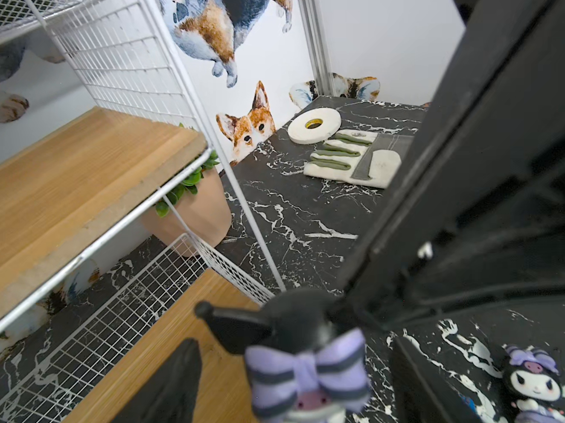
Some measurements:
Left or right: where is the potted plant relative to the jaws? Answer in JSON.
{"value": "left"}
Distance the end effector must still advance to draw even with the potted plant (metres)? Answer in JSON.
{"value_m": 0.270}
